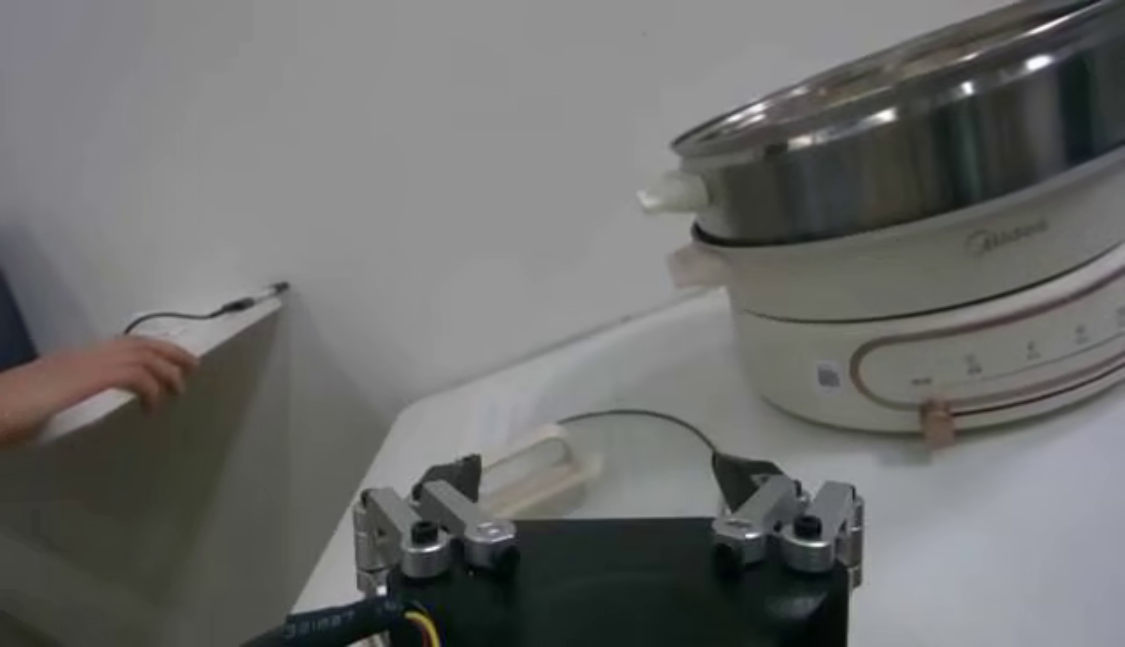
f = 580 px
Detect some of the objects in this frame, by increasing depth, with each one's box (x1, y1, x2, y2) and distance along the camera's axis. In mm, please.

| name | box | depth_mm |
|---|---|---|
| stainless steel steamer pot | [673, 0, 1125, 246] | 276 |
| white electric cooker | [640, 0, 1125, 438] | 306 |
| beige plastic handle | [636, 171, 710, 214] | 413 |
| beige plastic handle | [666, 243, 729, 288] | 439 |

